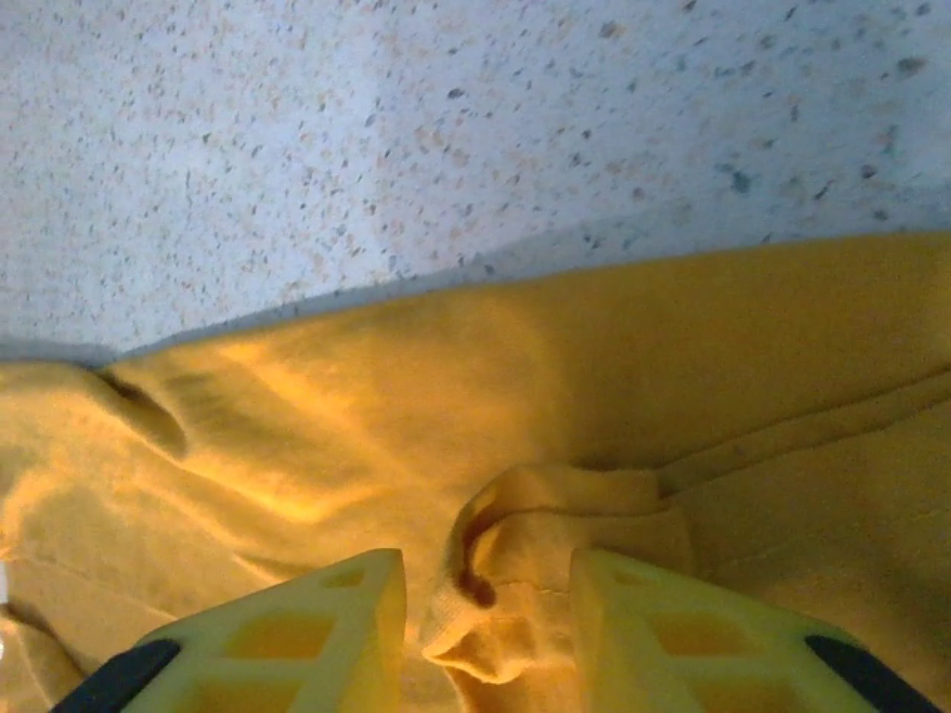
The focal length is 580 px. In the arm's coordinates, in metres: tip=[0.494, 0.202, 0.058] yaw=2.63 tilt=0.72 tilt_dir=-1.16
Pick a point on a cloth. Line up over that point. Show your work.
Cloth: pixel (724, 416)
Going straight down, the gripper lands at: (551, 539)
Gap right in the picture ≈ 0.028 m
Gap up in the picture ≈ 0.024 m
Picture right, in the arm's axes = (cos(yaw), sin(yaw)) = (cos(2.63), sin(2.63)) = (-0.872, 0.490)
Picture up, in the arm's axes = (-sin(yaw), cos(yaw)) = (-0.490, -0.872)
Move = gap right × picture right + gap up × picture up = 0.028 × (-0.872, 0.490) + 0.024 × (-0.490, -0.872) = (-0.036, -0.007) m
New position = tip + move = (0.494, 0.202) + (-0.036, -0.007) = (0.458, 0.195) m
Distance to move = √((-0.036)² + (-0.007)²) = 0.037 m
Lined up before moving (within 0.02 m)? 0.037 ≥ 0.02, so no
